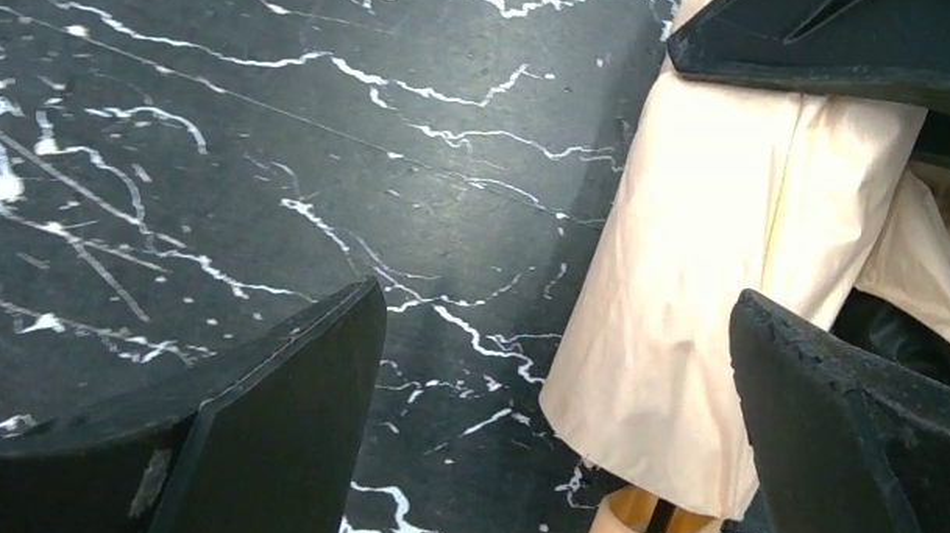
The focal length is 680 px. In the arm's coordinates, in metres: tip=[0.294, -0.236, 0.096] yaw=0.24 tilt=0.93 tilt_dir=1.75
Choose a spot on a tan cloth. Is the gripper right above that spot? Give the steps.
Tan cloth: at (760, 200)
Spot straight below the gripper: (534, 287)
Error right in the picture: about 0.054 m
Error up in the picture: about 0.025 m
Picture right, in the arm's axes = (cos(yaw), sin(yaw)) = (cos(0.24), sin(0.24)) = (0.971, 0.238)
Picture up, in the arm's axes = (-sin(yaw), cos(yaw)) = (-0.238, 0.971)
Move = error right * picture right + error up * picture up = 0.054 * (0.971, 0.238) + 0.025 * (-0.238, 0.971) = (0.046, 0.037) m
New position = tip + move = (0.294, -0.236) + (0.046, 0.037) = (0.340, -0.199) m
Distance to move = sqrt(0.046^2 + 0.037^2) = 0.059 m
Lined up (within 0.02 m)? 0.059 >= 0.02, so no
